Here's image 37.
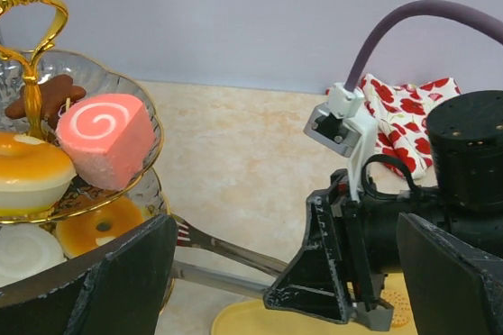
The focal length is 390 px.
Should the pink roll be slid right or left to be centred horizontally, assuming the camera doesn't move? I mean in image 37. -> right
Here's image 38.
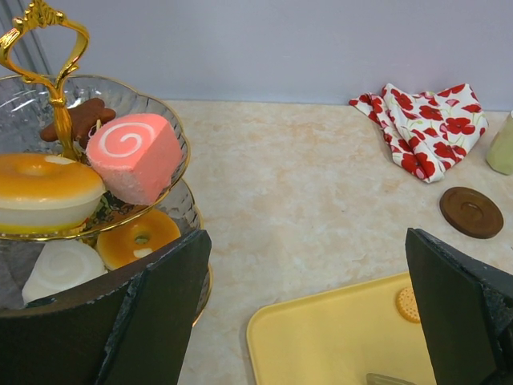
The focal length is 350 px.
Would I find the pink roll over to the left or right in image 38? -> left
